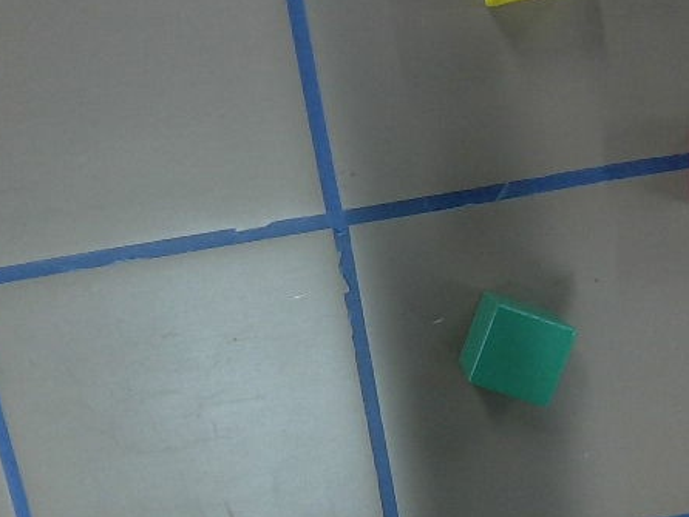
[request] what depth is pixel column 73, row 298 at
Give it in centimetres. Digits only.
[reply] 45.6
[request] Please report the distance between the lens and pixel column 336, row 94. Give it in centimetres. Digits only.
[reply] 43.4
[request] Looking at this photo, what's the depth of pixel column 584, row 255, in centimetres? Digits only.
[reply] 44.1
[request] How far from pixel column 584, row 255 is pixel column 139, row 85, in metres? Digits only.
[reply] 0.289
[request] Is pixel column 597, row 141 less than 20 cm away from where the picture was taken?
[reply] No
